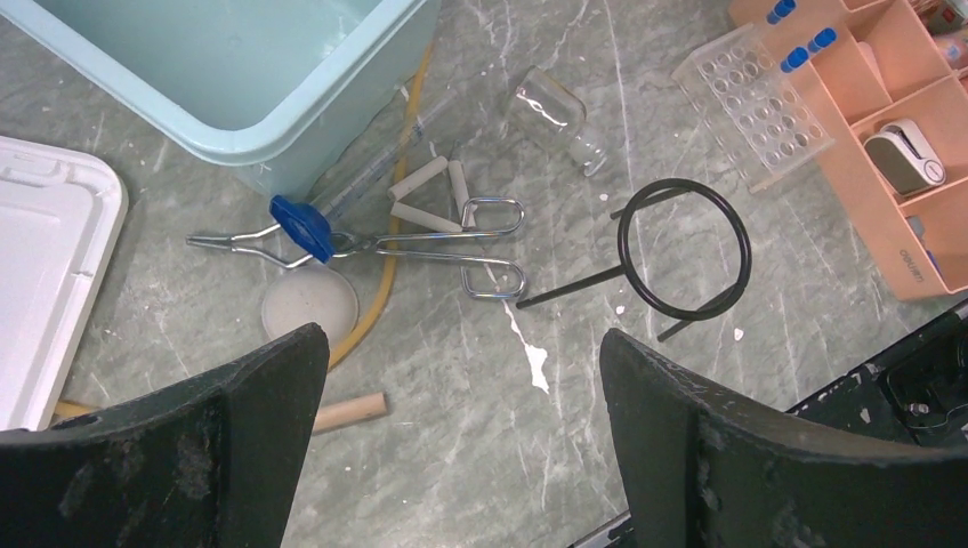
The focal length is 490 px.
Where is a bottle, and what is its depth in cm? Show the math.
Location: (546, 111)
Edge pixels: (515, 89), (607, 156)
Size in pixels = √((607 − 515)² + (156 − 89)²) = 114 px
Physical size ≈ 9.6 cm
Distance = focal length × physical size / size in pixels = 490 × 9.6 / 114 = 41.3 cm
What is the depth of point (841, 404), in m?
0.412
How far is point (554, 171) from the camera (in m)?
0.409
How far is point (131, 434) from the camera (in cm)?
6.8
